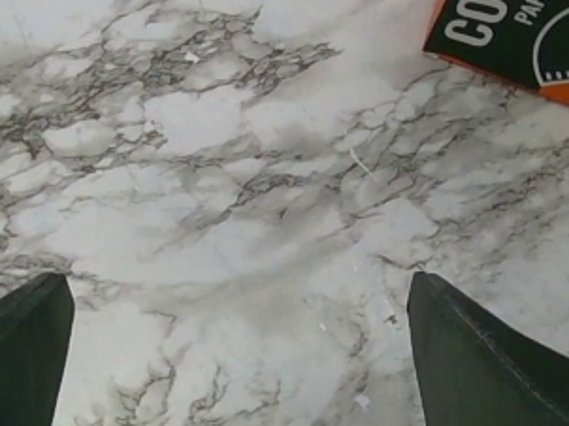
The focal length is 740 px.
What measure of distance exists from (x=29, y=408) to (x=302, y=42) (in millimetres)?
369

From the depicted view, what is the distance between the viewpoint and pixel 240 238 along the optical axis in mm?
413

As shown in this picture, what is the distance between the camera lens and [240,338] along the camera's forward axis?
39.5 centimetres

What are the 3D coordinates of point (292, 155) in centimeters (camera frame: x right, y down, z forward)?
(0.5, -3.4, 43.4)

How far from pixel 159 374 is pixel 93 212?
97mm

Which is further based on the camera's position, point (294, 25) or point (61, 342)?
point (294, 25)

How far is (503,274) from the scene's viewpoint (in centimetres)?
42.3

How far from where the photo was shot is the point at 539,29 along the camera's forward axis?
41.9cm

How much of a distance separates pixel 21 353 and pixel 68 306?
35 millimetres

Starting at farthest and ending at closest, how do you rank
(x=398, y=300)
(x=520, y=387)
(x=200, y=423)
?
(x=398, y=300) > (x=200, y=423) > (x=520, y=387)

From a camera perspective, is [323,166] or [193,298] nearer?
[193,298]

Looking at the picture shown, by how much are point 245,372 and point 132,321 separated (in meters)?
0.066

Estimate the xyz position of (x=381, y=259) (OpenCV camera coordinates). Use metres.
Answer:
(0.054, 0.026, 0.418)

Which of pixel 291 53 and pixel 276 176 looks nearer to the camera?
pixel 276 176

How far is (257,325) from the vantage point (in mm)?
398

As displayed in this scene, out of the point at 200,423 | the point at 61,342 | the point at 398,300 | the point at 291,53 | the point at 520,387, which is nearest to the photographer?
the point at 520,387

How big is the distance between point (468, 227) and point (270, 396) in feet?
0.492

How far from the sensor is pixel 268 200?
0.423 meters

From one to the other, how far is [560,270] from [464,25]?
0.153 meters

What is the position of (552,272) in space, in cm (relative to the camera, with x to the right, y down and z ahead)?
(15.4, 3.4, 42.6)

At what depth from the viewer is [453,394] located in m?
0.117

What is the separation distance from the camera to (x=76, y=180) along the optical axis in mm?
415

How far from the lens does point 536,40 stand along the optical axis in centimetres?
42.7
